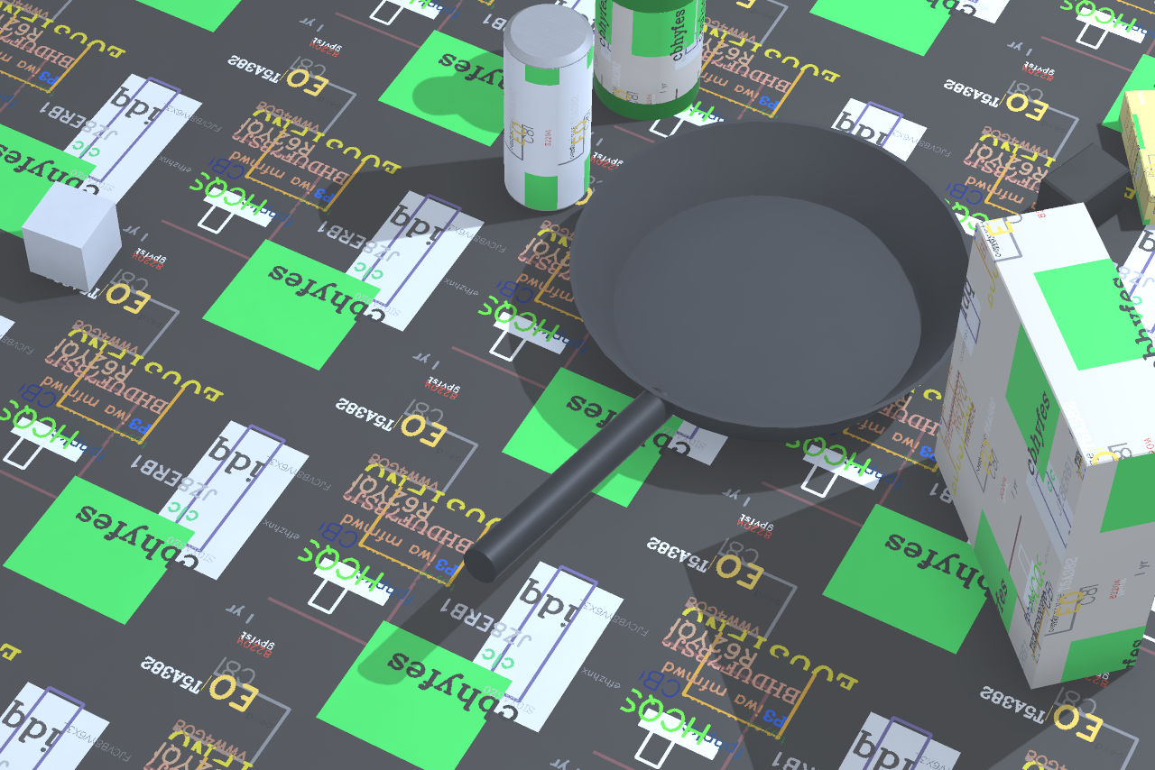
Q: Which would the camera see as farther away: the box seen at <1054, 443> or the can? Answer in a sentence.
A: The farther one is the can.
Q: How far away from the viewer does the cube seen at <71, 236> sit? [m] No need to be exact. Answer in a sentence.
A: That's 1.8 metres.
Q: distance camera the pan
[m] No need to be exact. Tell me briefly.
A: 1.8 metres from the camera.
